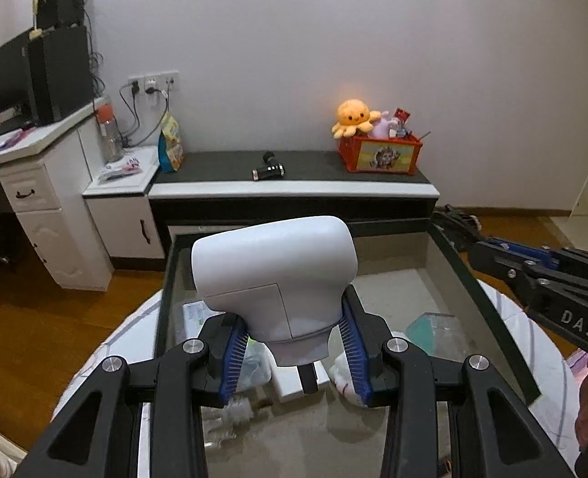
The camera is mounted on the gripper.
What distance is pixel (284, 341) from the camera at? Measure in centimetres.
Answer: roughly 9.8 centimetres
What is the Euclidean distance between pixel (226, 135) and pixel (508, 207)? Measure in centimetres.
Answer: roughly 205.7 centimetres
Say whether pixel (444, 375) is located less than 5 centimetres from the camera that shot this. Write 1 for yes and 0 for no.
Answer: 0
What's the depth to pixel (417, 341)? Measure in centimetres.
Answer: roughly 19.2 centimetres
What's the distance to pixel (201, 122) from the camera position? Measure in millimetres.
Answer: roughly 1128 millimetres
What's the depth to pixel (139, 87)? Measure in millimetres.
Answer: roughly 956 millimetres
